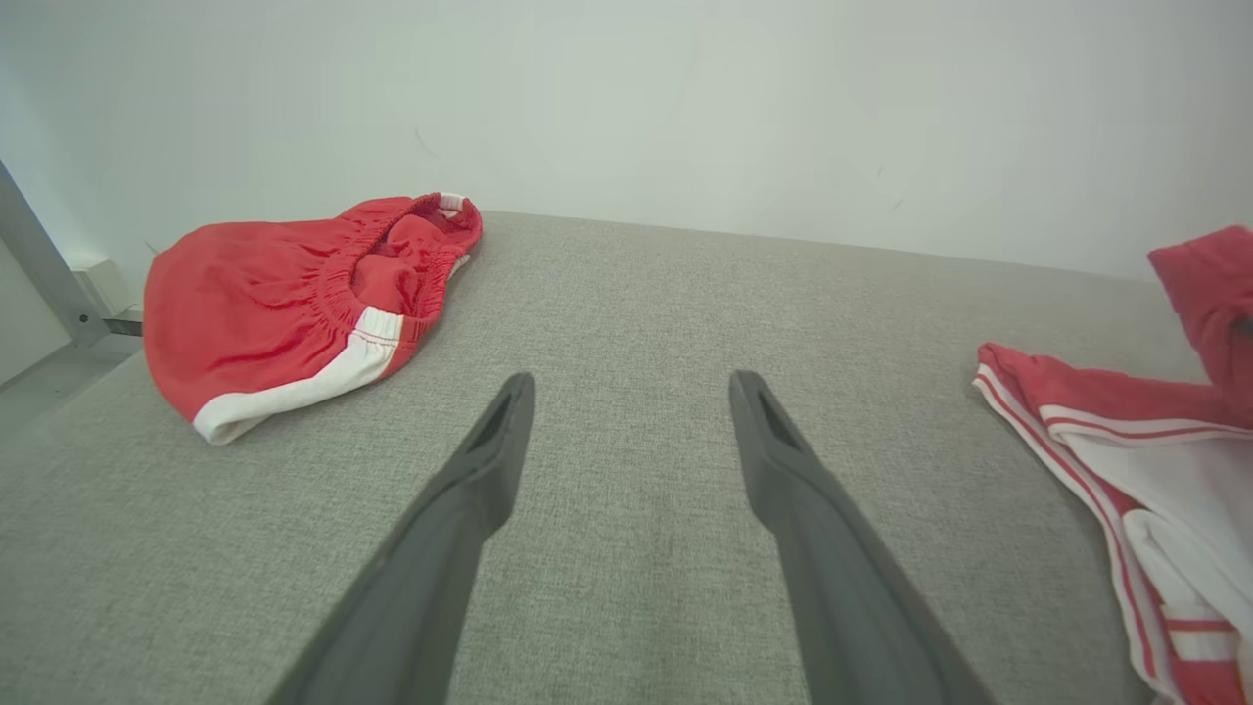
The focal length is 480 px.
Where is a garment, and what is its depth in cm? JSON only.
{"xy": [294, 306], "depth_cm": 26.3}
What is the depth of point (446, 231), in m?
0.367
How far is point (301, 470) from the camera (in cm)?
20.1
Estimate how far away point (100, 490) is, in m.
0.194
